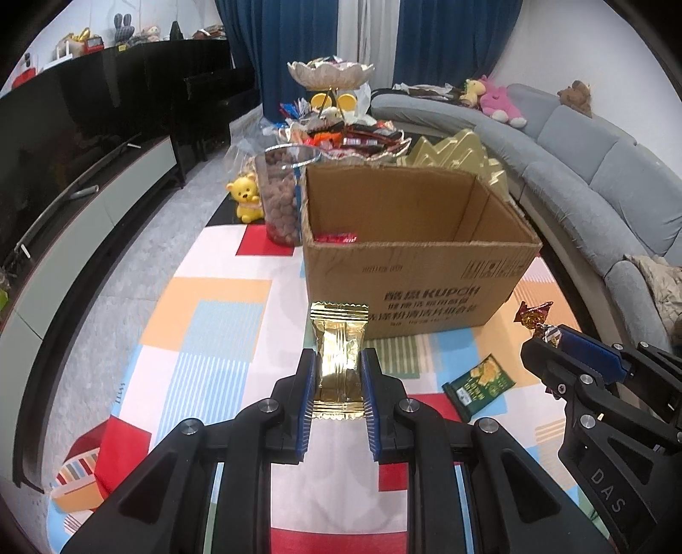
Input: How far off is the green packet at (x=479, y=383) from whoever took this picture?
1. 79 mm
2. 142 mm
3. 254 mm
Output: 3. 254 mm
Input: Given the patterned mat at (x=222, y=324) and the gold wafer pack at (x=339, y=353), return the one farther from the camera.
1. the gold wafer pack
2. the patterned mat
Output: 2. the patterned mat
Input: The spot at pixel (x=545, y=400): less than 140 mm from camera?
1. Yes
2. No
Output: 2. No
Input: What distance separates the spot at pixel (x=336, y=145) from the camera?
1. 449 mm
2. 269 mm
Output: 1. 449 mm
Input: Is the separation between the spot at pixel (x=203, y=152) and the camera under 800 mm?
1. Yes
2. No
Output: 2. No
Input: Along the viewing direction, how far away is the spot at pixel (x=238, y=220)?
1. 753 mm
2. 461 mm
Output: 2. 461 mm
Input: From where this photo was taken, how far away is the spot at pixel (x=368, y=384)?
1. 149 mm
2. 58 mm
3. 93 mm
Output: 3. 93 mm
